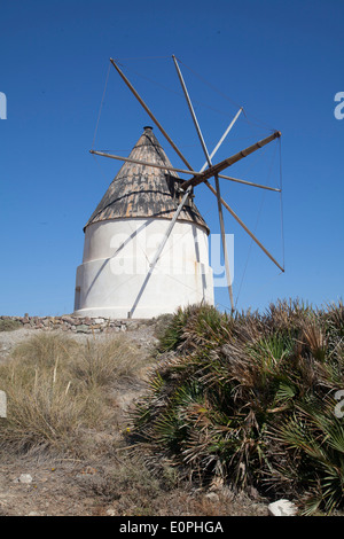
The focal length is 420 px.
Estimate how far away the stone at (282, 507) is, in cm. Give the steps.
Opposite edges: (267, 508), (297, 508)
True span ≈ 25.0 cm
Span in the image = 297 - 267 = 30 px
Depth = focal length * true span / span in the image = 420 * 25.0 / 30 = 350.0 cm
